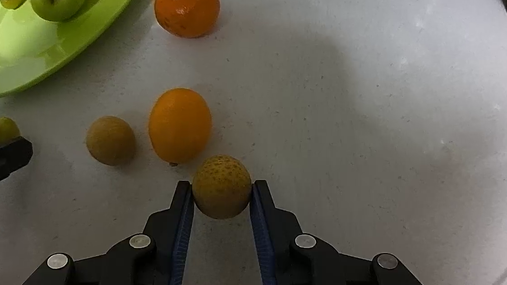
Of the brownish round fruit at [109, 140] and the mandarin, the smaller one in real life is the brownish round fruit.
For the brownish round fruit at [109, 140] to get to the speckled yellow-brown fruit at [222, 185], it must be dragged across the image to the right.
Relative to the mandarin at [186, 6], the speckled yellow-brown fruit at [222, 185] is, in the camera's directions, 2.1 cm right, 9.3 cm down and 4.7 cm back.
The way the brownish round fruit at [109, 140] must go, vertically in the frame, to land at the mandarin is up.
